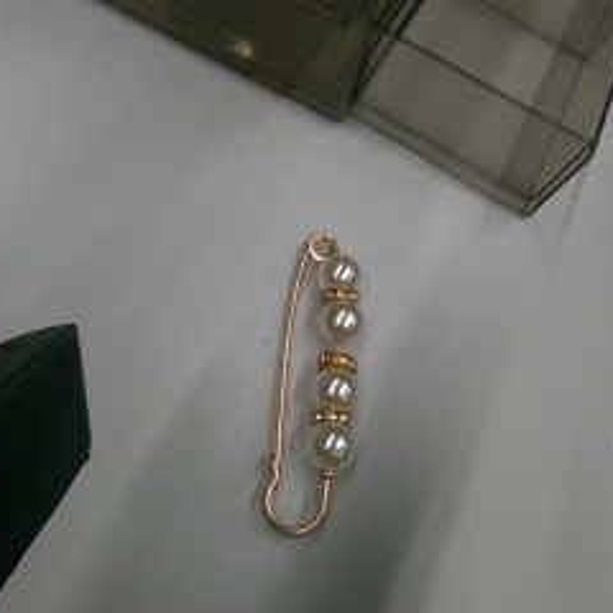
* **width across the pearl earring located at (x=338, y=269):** 1.9 cm
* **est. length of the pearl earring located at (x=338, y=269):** 7.7 cm
